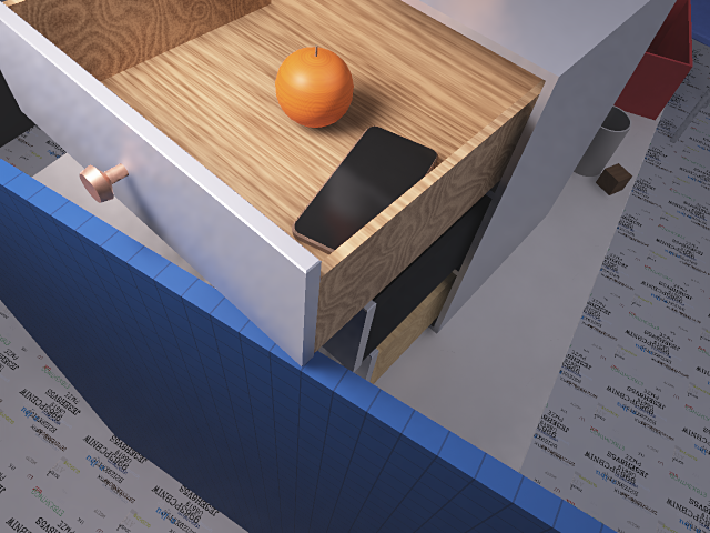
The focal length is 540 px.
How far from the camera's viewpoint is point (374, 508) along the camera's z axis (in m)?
0.54

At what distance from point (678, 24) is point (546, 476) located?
1.18m

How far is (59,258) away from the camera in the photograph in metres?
0.52

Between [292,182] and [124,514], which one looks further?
[124,514]

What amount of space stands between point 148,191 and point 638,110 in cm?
99.4

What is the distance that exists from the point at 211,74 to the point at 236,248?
0.30 metres

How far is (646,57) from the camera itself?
0.96 metres

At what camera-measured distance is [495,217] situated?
539mm

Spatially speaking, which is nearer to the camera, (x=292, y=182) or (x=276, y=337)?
(x=276, y=337)

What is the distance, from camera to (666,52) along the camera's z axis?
3.653ft

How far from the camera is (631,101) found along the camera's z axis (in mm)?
1036

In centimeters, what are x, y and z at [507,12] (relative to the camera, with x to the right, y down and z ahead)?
(12.6, -20.9, 44.2)

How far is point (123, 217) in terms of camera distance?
0.79 metres

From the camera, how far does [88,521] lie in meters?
1.35

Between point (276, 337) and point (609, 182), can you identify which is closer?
point (276, 337)

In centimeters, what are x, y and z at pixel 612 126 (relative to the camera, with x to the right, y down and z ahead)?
(44.0, -23.9, 91.3)

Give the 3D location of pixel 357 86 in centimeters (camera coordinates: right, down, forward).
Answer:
(0.3, -19.3, 57.4)

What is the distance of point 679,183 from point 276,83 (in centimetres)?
233.6

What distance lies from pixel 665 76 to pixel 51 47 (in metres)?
1.00

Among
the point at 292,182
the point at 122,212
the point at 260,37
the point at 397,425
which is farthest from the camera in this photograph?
the point at 122,212

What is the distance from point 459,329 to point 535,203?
194 mm

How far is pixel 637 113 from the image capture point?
105.0cm

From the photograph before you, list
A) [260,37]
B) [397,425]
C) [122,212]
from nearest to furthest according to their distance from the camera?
[397,425], [260,37], [122,212]
